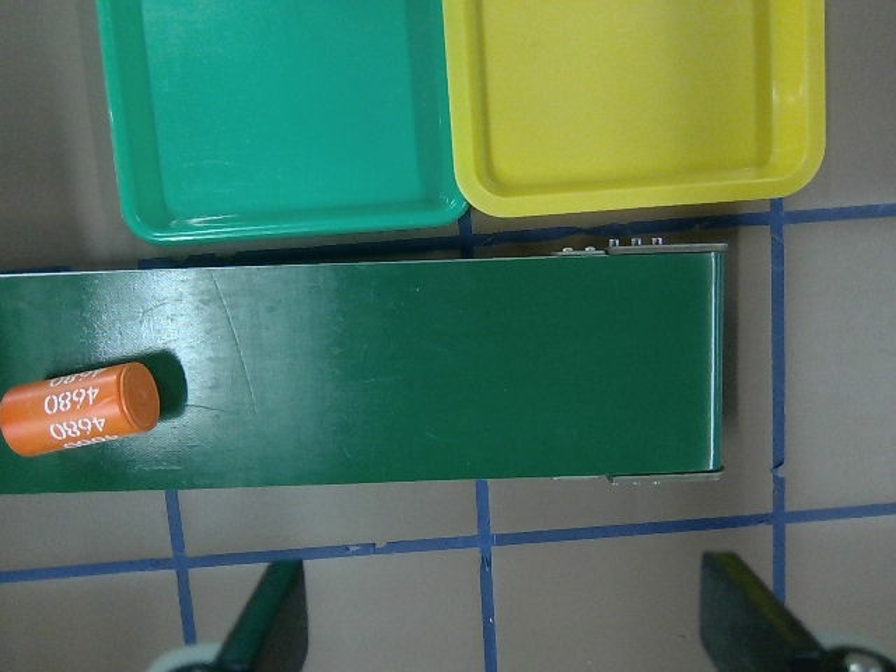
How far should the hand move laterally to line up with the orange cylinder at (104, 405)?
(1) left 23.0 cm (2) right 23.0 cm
1
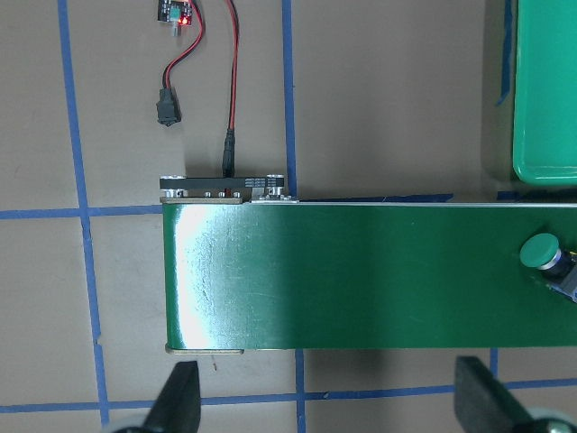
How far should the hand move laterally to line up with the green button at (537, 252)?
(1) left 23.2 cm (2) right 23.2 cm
2
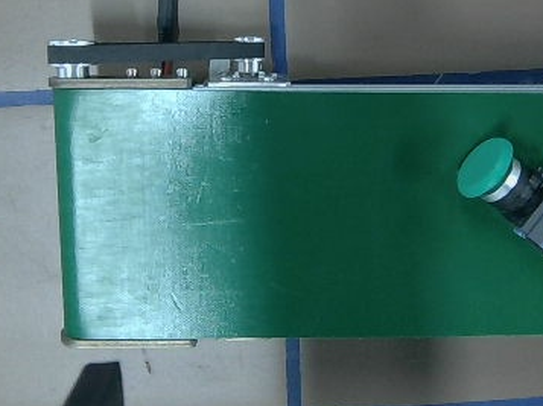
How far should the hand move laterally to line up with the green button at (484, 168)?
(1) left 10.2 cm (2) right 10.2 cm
2
